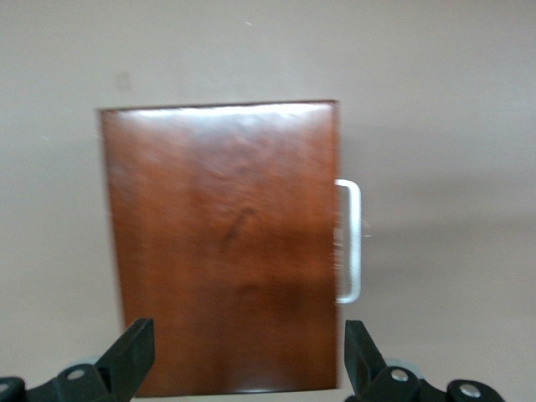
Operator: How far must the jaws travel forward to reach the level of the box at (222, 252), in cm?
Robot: Something like 20.2 cm.
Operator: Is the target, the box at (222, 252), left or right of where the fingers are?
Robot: Should be left.
